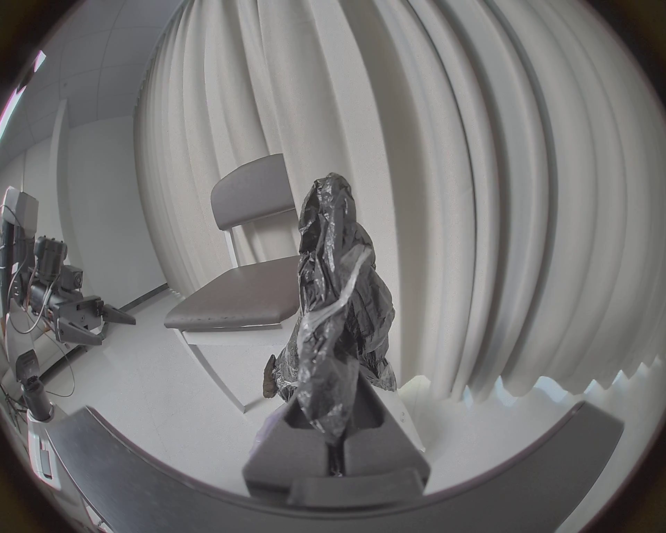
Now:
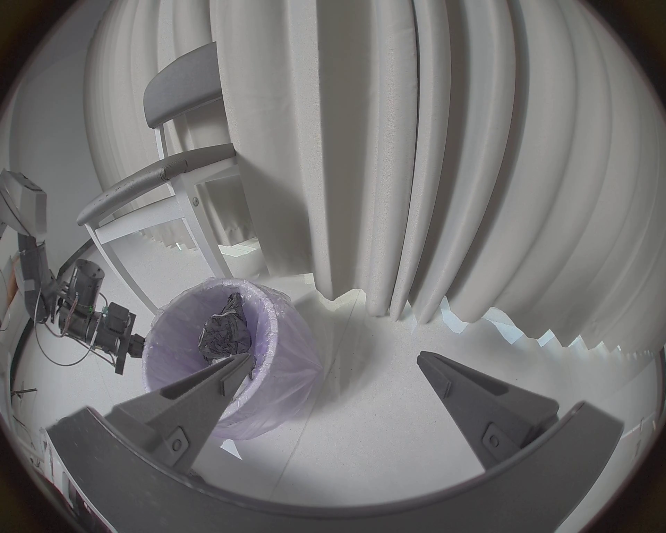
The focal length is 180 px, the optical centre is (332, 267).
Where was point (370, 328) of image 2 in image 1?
[433, 410]
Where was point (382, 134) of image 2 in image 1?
[449, 274]
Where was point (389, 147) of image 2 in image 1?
[455, 285]
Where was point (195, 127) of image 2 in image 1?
[262, 232]
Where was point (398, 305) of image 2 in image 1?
[460, 389]
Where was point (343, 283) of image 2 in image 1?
[409, 373]
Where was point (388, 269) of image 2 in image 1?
[451, 366]
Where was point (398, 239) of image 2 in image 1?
[460, 346]
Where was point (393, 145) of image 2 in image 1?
[459, 284]
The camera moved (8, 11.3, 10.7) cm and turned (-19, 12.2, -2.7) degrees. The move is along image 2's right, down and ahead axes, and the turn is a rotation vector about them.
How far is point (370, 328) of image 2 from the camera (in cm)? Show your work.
Match in image 1: (433, 410)
Lens distortion: too large to triangulate
Depth by eye ≈ 47.5 cm
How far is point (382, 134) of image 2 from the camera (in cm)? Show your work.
Match in image 1: (449, 274)
Lens distortion: too large to triangulate
Depth by eye ≈ 22.7 cm
